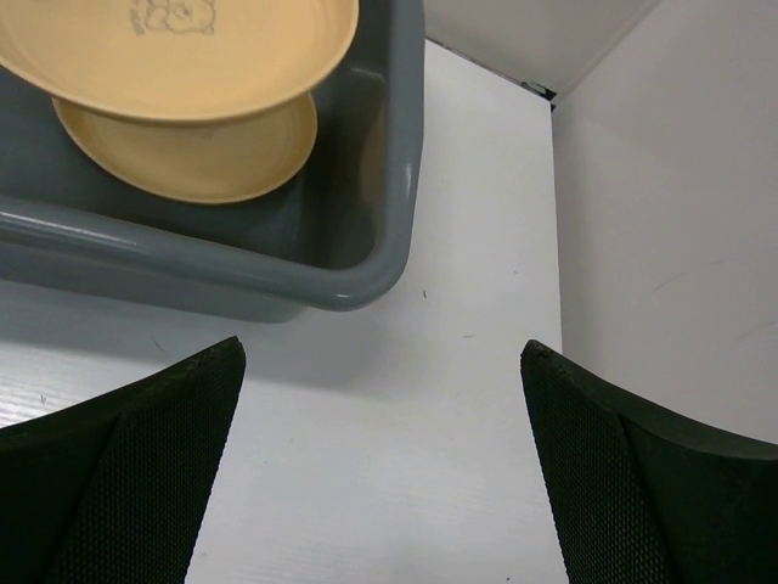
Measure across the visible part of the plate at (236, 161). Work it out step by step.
True size ≈ 16.5 cm
Opposite edges: (85, 152), (311, 148)
Apparent size = √((311 − 85)² + (152 − 148)²) = 226 px
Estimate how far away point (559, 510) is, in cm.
11.3
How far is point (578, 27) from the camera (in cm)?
57.4
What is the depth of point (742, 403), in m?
0.338
